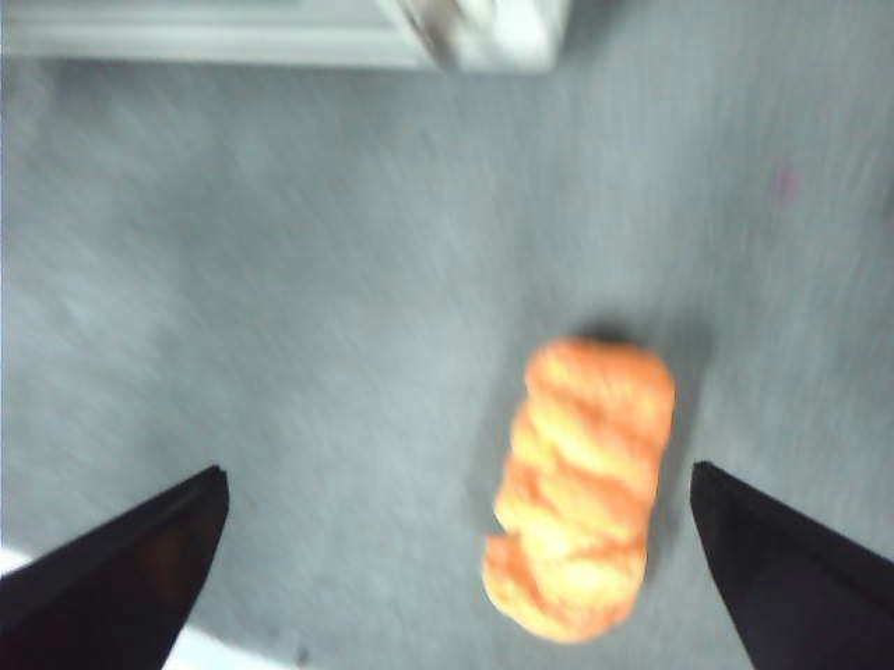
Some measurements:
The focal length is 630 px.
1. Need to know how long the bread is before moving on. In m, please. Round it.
0.11 meters
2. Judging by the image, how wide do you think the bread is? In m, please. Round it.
0.06 meters
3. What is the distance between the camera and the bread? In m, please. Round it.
0.23 meters
